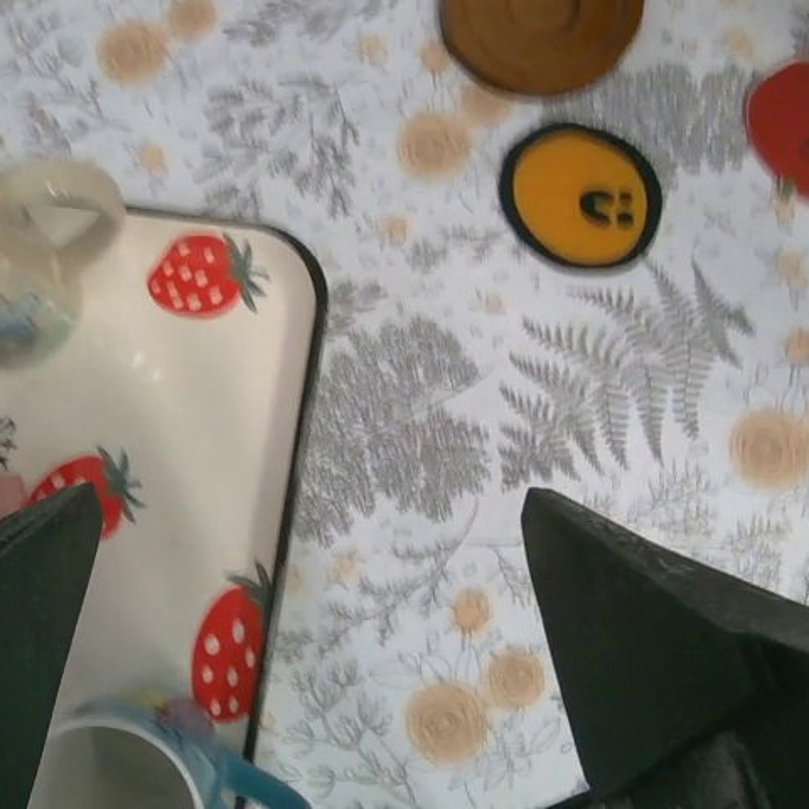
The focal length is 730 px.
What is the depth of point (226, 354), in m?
0.386
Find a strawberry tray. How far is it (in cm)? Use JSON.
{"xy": [159, 413], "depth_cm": 38.4}
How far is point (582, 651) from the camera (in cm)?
11.5
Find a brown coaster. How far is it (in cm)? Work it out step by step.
Position in the image: (536, 46)
Endpoints: (447, 48), (626, 48)
Size in the image = 626 − 447 = 179 px
Physical size ≈ 9.7 cm
Depth = focal length × physical size ÷ size in the image = 730 × 9.7 ÷ 179 = 39.6 cm
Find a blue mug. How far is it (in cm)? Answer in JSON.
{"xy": [133, 757], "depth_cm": 35.1}
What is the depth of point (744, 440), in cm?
36.9
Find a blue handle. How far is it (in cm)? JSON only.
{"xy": [243, 776], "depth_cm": 31.4}
